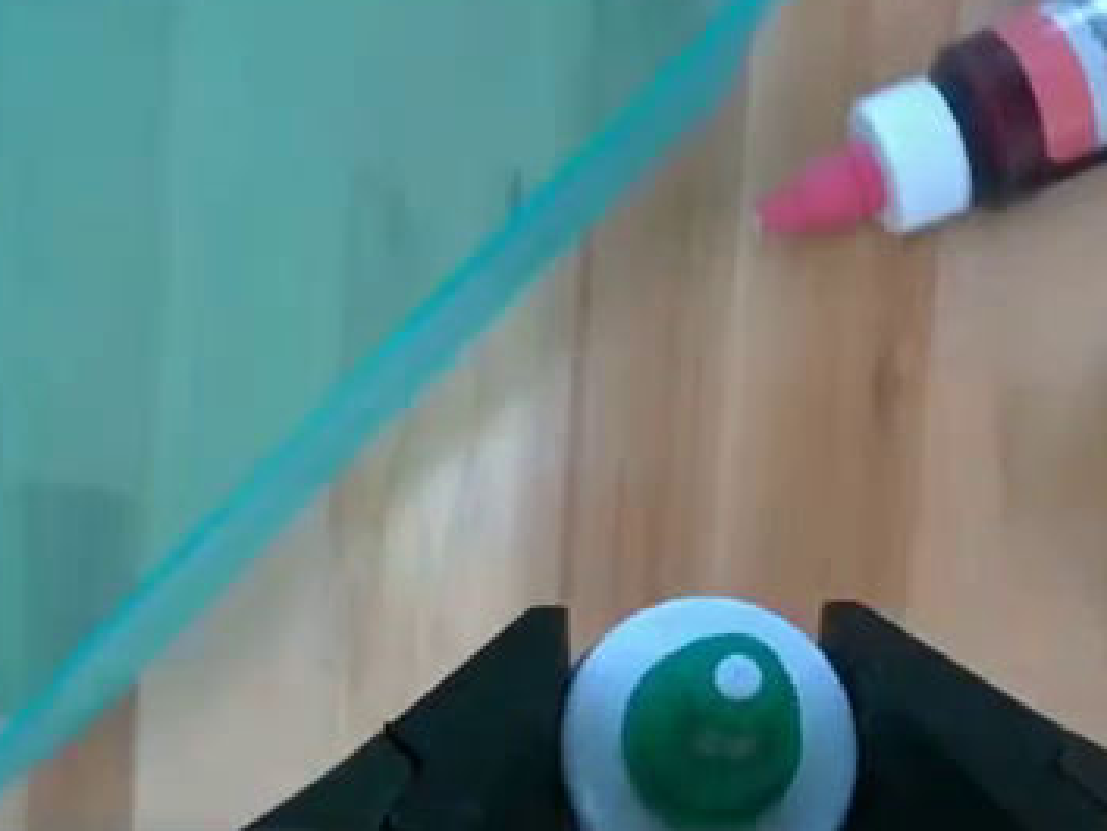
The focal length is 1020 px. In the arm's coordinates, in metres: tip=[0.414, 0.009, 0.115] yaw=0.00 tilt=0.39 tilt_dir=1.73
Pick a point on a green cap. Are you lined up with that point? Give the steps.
Green cap: pixel (713, 707)
Going straight down, the gripper lands at: (705, 656)
Gap right in the image ~ 0.000 m
Gap up in the image ~ 0.000 m
Image right, in the arm's axes = (cos(yaw), sin(yaw)) = (cos(0.00), sin(0.00)) = (1.000, 0.000)
Image up, in the arm's axes = (-sin(yaw), cos(yaw)) = (0.000, 1.000)
Move = gap right * image right + gap up * image up = 0.000 * (1.000, 0.000) + 0.000 * (0.000, 1.000) = (0.000, 0.000) m
Goal = tip + move = (0.414, 0.009) + (0.000, 0.000) = (0.414, 0.009) m
Distance to move = sqrt(0.000**2 + 0.000**2) = 0.000 m
Lined up (within 0.02 m)? 0.000 < 0.02, so yes
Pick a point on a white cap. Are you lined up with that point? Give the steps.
White cap: pixel (901, 120)
Going straight down, the gripper lands at: (705, 656)
Gap right in the image ~ 0.040 m
Gap up in the image ~ 0.090 m
Image right, in the arm's axes = (cos(yaw), sin(yaw)) = (cos(0.00), sin(0.00)) = (1.000, 0.000)
Image up, in the arm's axes = (-sin(yaw), cos(yaw)) = (0.000, 1.000)
Move = gap right * image right + gap up * image up = 0.040 * (1.000, 0.000) + 0.090 * (0.000, 1.000) = (0.040, 0.090) m
Goal = tip + move = (0.414, 0.009) + (0.040, 0.090) = (0.454, 0.099) m
Distance to move = sqrt(0.040**2 + 0.090**2) = 0.098 m
Lined up (within 0.02 m)? 0.098 >= 0.02, so no
